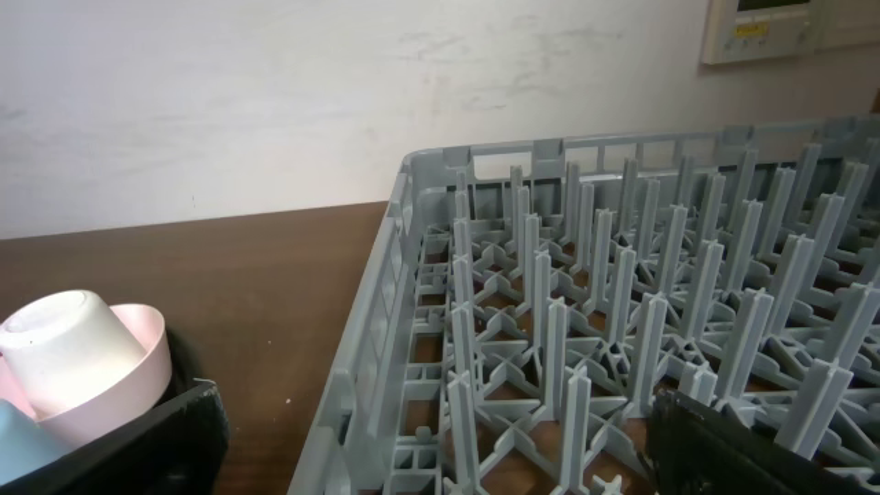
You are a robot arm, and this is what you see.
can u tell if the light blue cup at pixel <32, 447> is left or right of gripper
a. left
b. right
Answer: a.
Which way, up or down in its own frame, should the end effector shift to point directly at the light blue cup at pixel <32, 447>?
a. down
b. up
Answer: a.
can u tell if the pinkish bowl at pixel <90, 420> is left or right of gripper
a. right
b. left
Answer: b.
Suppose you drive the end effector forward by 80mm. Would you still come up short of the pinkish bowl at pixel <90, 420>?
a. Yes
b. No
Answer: a.
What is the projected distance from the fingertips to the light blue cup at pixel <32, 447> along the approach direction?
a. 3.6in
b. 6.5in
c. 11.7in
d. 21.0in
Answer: a.
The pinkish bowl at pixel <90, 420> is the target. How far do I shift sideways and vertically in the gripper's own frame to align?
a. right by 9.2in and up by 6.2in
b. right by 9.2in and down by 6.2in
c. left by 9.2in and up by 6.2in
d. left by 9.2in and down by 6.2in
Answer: d.
